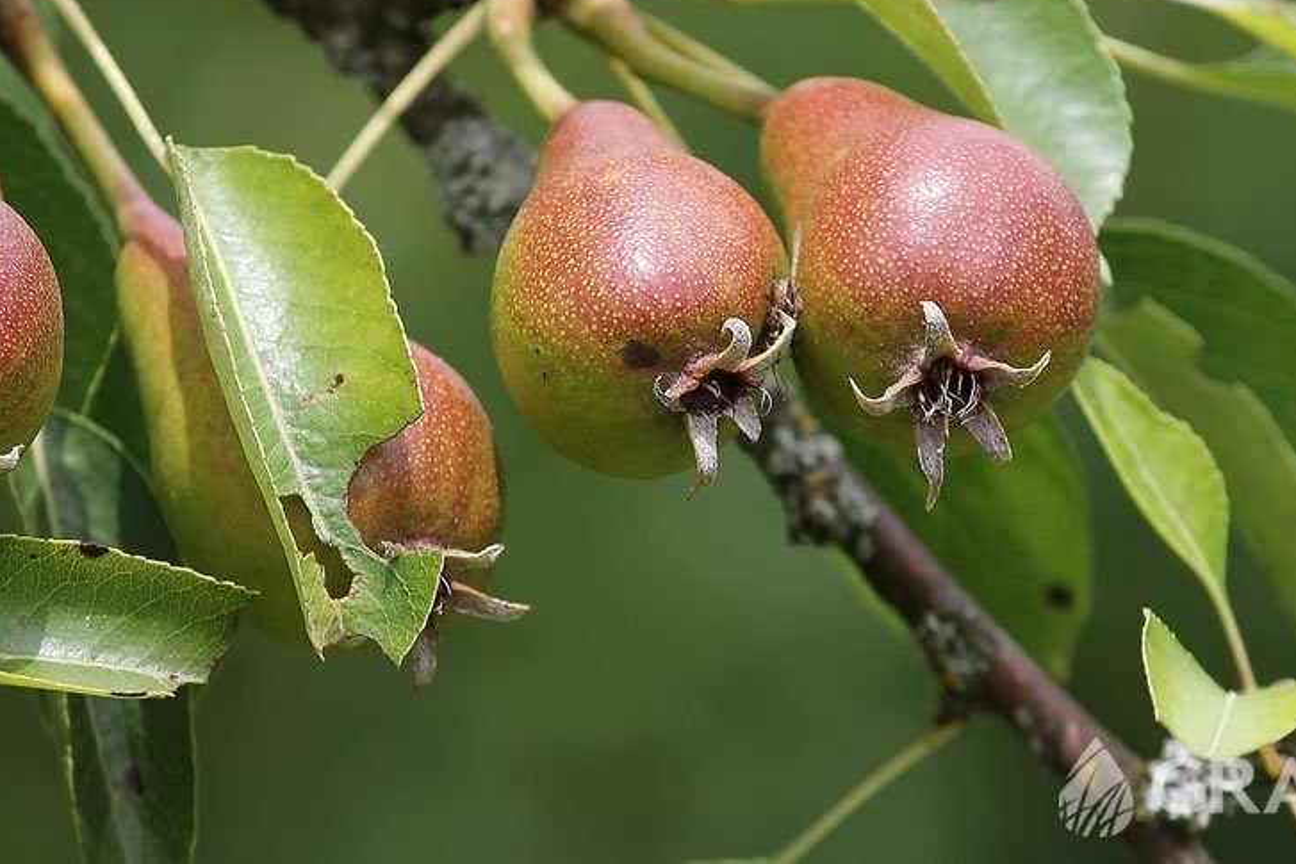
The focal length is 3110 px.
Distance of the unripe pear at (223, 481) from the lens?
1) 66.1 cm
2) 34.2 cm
2)
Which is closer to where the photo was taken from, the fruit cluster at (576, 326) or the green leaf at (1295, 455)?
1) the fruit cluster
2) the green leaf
1)
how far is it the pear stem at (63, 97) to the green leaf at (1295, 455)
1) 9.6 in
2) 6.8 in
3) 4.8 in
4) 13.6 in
2)
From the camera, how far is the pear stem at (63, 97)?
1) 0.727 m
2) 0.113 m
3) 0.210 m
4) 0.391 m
4)
